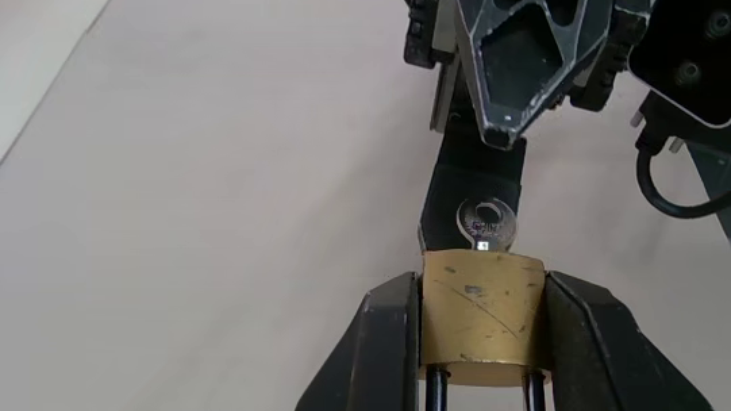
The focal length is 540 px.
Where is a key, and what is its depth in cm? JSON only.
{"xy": [484, 221], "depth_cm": 11.6}
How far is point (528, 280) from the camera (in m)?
0.097
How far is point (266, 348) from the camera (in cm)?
21.6
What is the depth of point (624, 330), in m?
0.077
